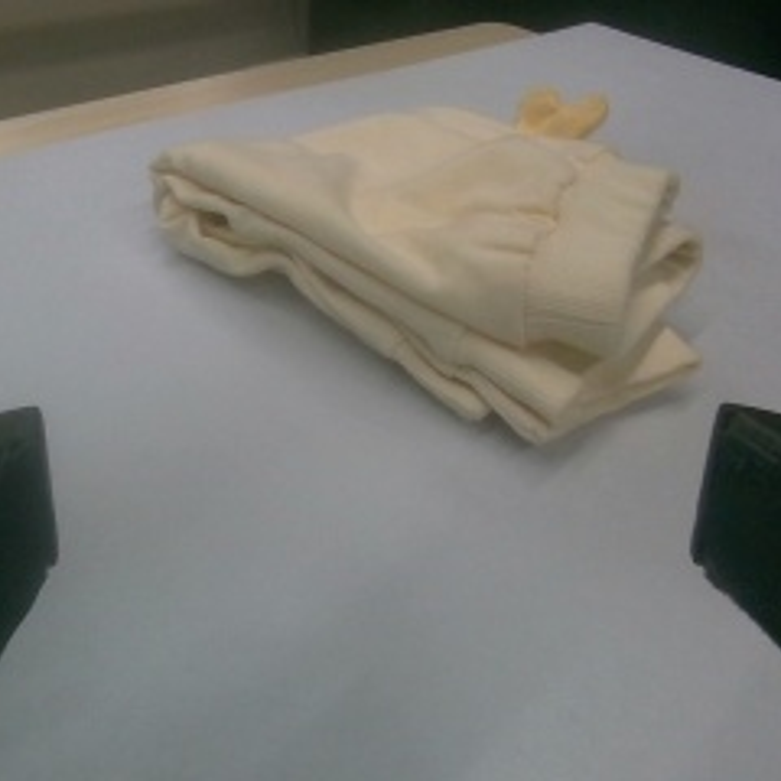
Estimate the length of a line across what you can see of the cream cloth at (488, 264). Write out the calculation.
Physical size ≈ 20.1 cm
Opposite edges: (174, 149), (674, 333)
Size in pixels = √((674 − 174)² + (333 − 149)²) = 533 px
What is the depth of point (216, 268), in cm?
28.8
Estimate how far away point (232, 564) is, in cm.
19.4
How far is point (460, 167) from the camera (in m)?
0.271
